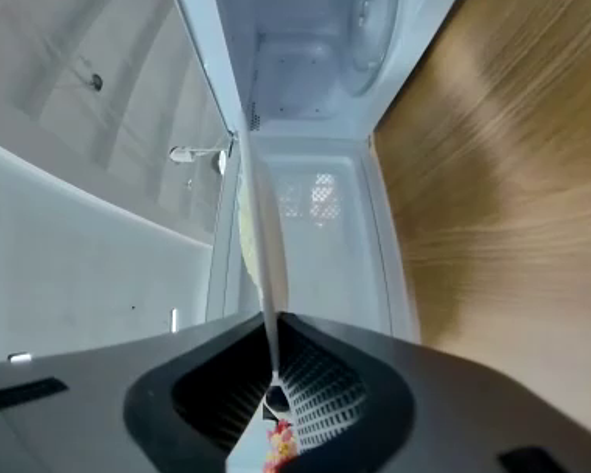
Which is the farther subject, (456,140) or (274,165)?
(274,165)

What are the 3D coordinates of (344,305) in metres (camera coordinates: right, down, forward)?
(0.060, 0.086, 0.287)

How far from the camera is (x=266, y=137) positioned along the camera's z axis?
1.194ft

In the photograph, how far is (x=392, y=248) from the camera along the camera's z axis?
31.0 cm

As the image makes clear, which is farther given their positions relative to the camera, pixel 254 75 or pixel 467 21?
pixel 254 75

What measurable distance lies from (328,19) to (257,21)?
0.148 meters

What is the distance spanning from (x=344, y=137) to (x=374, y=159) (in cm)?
6.3

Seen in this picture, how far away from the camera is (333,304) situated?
28.8 cm

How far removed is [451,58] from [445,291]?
0.777 feet

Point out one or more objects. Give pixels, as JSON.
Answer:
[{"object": "plate", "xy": [265, 254]}]

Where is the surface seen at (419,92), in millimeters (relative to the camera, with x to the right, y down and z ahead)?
(155, -171, 238)

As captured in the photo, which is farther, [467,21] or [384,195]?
[384,195]

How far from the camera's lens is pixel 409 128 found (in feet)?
0.894

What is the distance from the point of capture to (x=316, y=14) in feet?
1.152

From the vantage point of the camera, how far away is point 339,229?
0.329 m

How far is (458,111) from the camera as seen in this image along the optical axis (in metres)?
0.184

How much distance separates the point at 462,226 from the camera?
200 millimetres

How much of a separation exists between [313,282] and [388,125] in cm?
25.9
